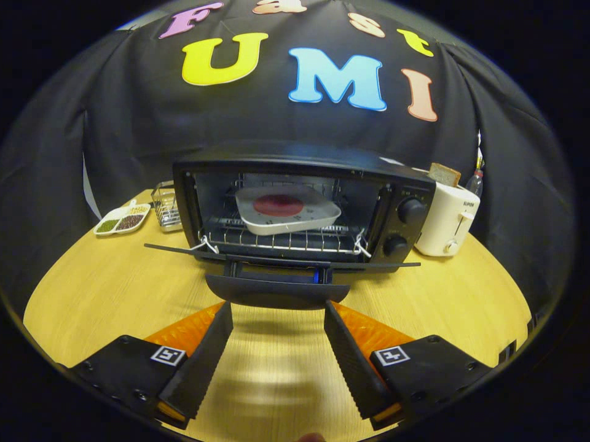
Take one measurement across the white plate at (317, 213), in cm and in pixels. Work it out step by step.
Actual span ~ 14.4 cm
Edge pixels: (239, 212), (337, 207)
Apparent span = sqrt((337 - 239)**2 + (212 - 207)**2) = 98 px
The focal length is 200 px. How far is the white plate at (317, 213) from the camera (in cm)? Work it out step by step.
Distance = focal length * actual span / apparent span = 200 * 14.4 / 98 = 29.4 cm
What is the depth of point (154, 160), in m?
0.661
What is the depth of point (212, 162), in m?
0.168
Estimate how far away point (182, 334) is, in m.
0.090
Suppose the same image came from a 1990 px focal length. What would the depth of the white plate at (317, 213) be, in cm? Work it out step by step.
Distance = focal length * actual span / apparent span = 1990 * 14.4 / 98 = 292.4 cm
